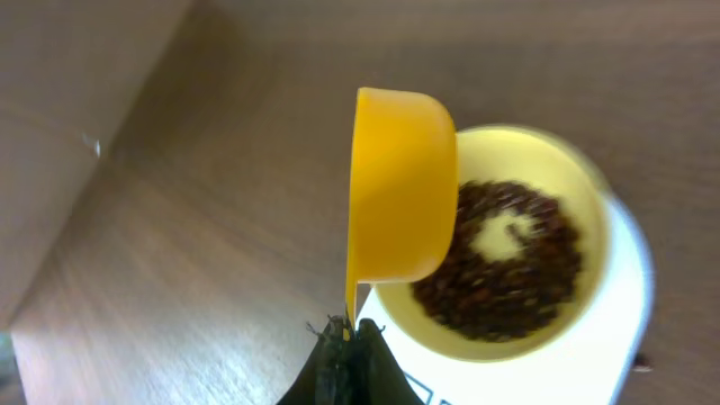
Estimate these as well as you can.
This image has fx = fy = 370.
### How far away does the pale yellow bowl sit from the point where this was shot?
19.4 centimetres.

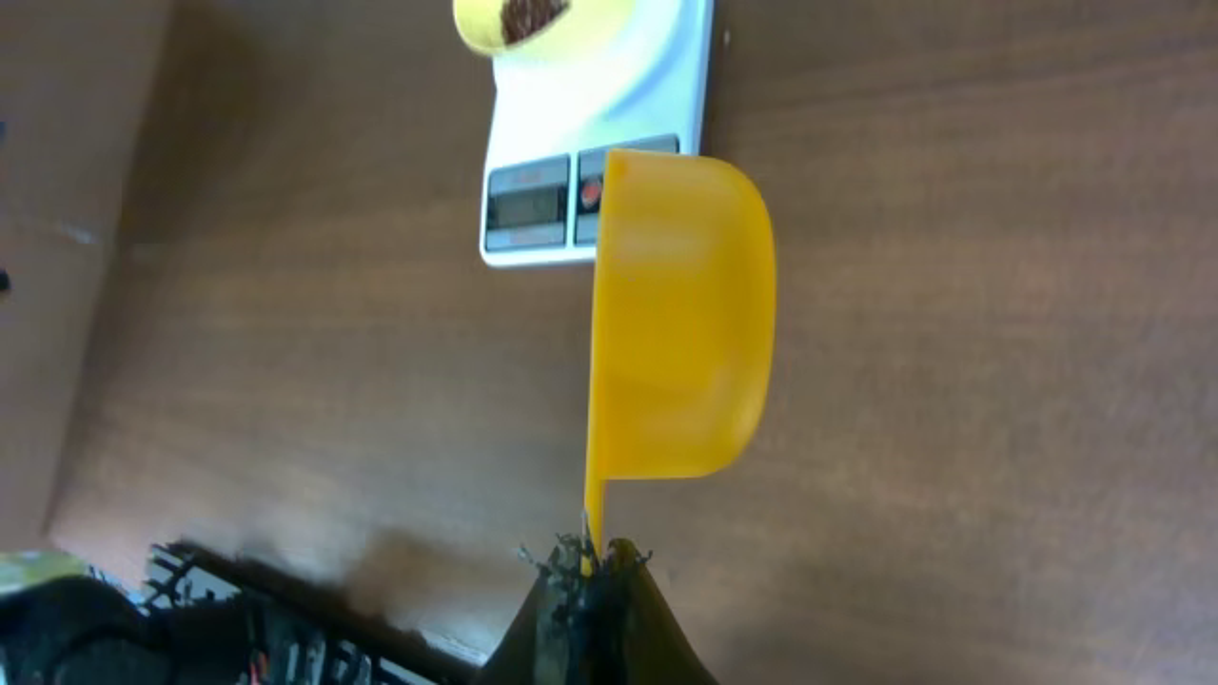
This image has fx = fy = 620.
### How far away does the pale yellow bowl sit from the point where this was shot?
31.9 centimetres.

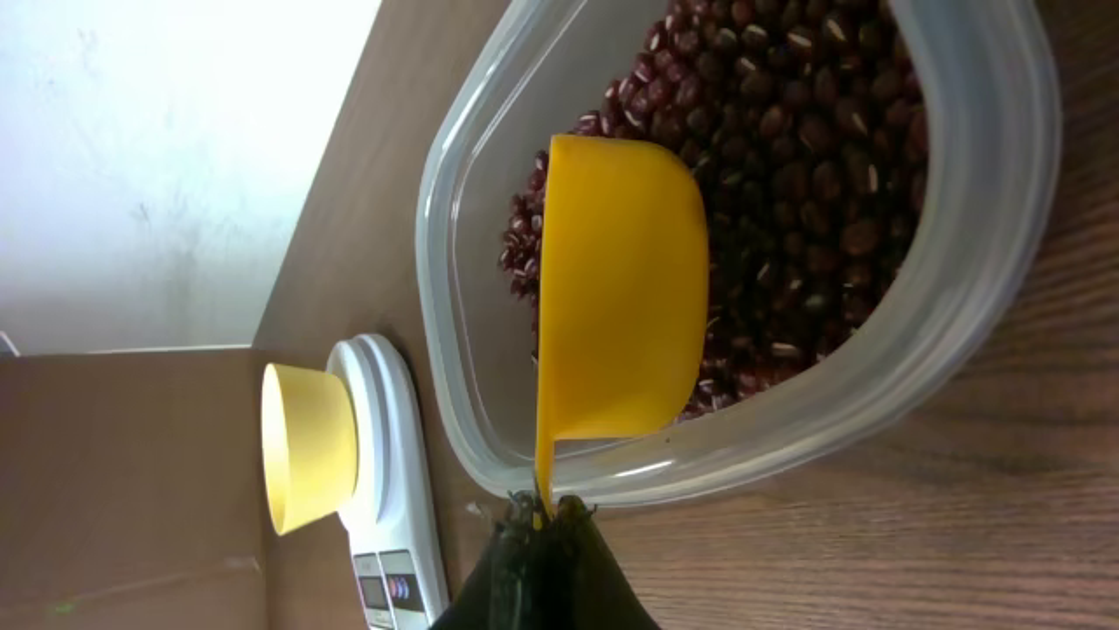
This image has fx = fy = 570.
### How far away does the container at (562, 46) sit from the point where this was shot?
14.8 centimetres.

